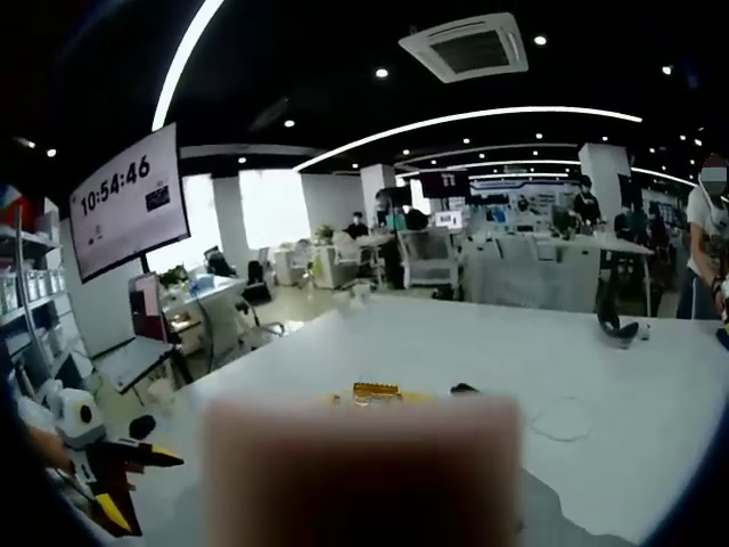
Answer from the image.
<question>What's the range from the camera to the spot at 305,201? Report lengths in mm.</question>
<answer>Around 5483 mm</answer>
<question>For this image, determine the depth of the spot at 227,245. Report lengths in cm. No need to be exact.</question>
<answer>Around 427 cm</answer>
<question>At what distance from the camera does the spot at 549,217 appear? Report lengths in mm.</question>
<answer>Around 4485 mm</answer>
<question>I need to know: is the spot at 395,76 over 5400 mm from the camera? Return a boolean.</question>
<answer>False</answer>
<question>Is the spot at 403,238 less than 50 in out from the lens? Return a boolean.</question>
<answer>False</answer>
